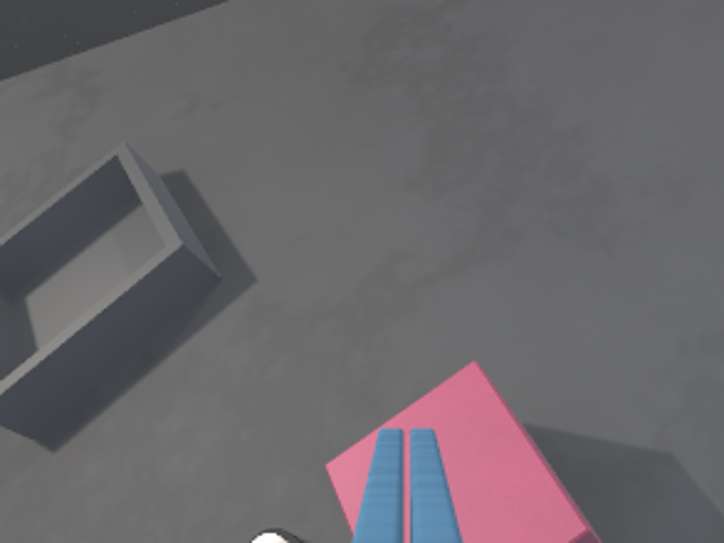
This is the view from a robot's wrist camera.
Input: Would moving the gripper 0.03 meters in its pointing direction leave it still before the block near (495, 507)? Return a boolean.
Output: False
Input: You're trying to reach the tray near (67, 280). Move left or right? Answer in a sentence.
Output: For alignment with the tray near (67, 280), the direction of travel is left.
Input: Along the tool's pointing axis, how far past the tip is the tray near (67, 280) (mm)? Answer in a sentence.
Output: Along where the gripper points, the separation between its tips and the tray near (67, 280) is 194 millimeters.
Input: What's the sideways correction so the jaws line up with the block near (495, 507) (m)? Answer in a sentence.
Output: The side offset from the fingertips to the block near (495, 507) works out to 0.020 meters right.
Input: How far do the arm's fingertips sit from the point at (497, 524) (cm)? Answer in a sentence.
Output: From the fingertips, the distance to the point at (497, 524) comes to 3.5 centimeters.
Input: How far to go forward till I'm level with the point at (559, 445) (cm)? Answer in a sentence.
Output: Along the gripper's pointing direction, the point at (559, 445) lies ahead of the fingertips by 5.8 centimeters.
